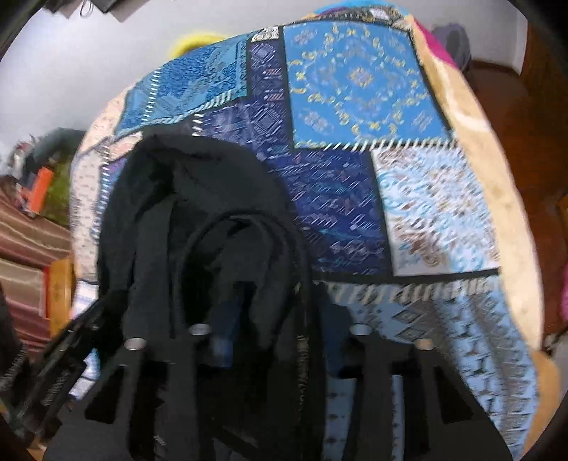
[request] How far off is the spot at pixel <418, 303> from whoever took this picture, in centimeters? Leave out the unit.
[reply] 12.6
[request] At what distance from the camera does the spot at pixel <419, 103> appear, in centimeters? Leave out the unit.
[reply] 19.2
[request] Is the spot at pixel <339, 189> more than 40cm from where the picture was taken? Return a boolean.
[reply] False
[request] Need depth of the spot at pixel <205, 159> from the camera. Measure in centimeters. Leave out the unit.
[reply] 17.3
